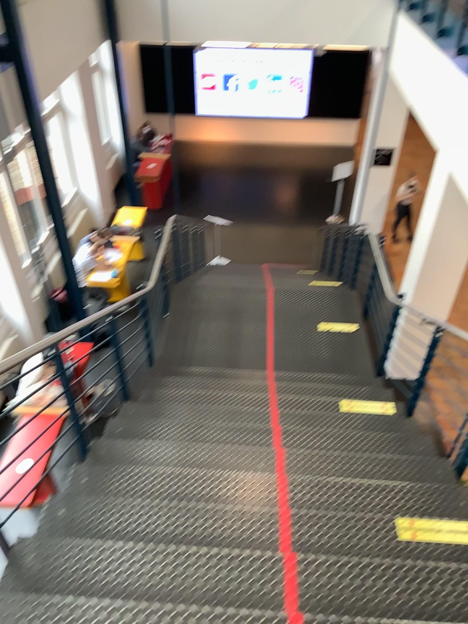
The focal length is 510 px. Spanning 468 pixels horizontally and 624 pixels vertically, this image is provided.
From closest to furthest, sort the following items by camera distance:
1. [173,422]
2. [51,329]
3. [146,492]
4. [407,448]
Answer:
[146,492], [51,329], [407,448], [173,422]

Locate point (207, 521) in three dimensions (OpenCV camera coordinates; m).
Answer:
(-0.12, 1.01, 2.39)

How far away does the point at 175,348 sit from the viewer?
496 centimetres

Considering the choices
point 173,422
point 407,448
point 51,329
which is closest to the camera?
point 51,329

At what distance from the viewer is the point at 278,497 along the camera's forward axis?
1.93 metres

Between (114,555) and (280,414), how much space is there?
1941mm

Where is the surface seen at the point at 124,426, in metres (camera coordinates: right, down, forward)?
(-0.74, 0.82, 3.49)

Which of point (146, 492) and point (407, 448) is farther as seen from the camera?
point (407, 448)

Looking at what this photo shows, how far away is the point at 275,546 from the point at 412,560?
570 mm

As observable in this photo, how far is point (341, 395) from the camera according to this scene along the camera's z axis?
4.30 meters

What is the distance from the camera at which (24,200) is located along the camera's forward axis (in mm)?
2432

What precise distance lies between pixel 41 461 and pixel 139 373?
2140 mm

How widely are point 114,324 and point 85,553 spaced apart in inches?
81.7

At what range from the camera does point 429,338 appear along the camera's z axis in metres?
3.36

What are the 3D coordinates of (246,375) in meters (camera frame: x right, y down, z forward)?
(0.12, 0.64, 4.70)

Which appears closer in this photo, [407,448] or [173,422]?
[407,448]

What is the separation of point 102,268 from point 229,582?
1783mm

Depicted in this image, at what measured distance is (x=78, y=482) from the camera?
8.82 ft

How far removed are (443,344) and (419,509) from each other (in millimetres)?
1070

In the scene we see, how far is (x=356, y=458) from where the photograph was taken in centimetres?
308

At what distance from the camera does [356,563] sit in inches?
83.5

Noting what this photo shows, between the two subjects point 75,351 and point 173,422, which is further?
point 173,422

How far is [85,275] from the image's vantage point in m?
2.93
